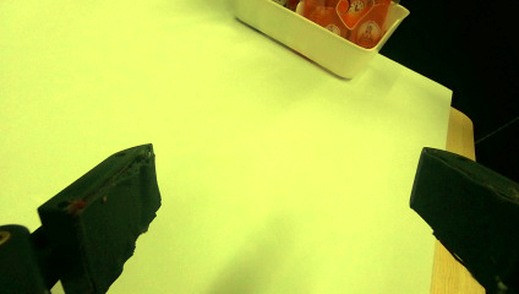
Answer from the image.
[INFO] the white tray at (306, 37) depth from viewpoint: 14.2 inches
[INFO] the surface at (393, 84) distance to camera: 16.4 inches
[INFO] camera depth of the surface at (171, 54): 11.5 inches
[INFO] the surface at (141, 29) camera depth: 12.2 inches
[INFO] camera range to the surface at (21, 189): 5.9 inches
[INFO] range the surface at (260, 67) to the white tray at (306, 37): 3.5 inches
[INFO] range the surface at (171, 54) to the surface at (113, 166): 10.0 inches
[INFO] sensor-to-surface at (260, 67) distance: 13.0 inches
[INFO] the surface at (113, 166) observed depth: 2.7 inches
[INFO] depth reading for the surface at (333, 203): 8.3 inches
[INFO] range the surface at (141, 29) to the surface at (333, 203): 11.3 inches
